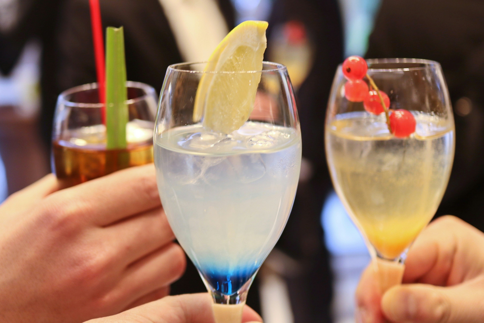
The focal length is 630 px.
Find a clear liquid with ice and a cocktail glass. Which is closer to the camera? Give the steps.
Clear liquid with ice: at (228, 195), depth ≈ 28.2 cm
Cocktail glass: at (391, 161), depth ≈ 35.5 cm
Compare the depths: 28.2 < 35.5
Closer: clear liquid with ice
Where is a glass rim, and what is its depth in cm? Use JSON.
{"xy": [264, 62], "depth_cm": 30.8}
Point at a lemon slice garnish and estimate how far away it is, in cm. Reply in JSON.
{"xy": [229, 86], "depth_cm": 28.0}
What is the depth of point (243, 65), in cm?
28.6
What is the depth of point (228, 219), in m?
0.283
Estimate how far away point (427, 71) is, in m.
0.357
